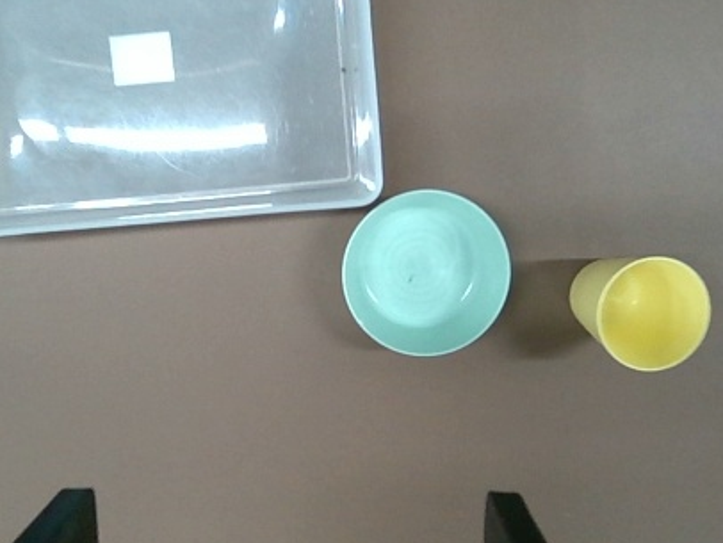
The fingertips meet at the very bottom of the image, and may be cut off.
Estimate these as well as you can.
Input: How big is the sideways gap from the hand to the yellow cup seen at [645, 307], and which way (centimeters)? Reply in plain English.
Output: Around 24 cm right.
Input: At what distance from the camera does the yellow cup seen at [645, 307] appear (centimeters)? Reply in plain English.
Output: Maybe 52 cm.
